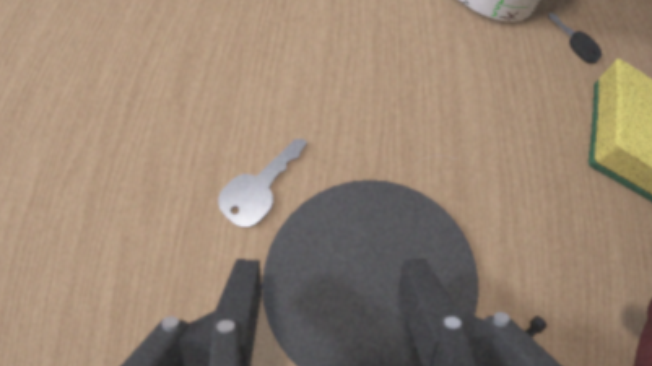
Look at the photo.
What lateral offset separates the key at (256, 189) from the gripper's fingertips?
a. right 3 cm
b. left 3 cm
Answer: b.
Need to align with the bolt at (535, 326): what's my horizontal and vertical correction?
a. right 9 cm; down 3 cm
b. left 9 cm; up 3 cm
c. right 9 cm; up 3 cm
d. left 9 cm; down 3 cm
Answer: a.
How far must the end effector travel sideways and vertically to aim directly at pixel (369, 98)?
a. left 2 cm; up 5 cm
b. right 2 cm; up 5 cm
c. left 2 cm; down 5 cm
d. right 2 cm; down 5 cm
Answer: b.
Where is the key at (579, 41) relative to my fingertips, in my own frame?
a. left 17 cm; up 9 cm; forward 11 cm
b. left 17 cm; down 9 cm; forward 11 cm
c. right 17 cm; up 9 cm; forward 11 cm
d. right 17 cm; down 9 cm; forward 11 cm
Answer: c.
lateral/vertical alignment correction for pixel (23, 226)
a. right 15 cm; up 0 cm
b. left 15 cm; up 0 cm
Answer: b.
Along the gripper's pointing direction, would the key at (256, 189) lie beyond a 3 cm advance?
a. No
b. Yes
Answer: b.
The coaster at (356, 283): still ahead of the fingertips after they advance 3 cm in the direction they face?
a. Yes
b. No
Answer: b.
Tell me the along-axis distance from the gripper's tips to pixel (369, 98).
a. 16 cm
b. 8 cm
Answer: b.
